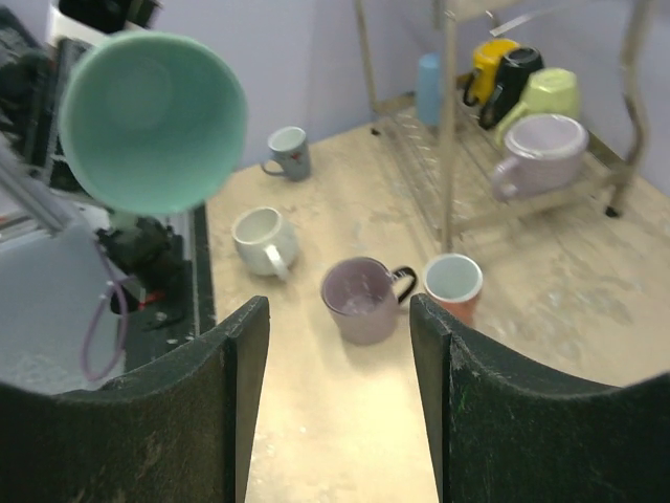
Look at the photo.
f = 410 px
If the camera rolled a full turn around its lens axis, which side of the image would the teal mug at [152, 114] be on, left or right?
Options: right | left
left
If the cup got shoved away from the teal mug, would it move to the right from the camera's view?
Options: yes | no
yes
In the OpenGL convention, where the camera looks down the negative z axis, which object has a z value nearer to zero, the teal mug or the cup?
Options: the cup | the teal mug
the teal mug
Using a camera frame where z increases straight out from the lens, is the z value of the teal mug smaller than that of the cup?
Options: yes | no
yes
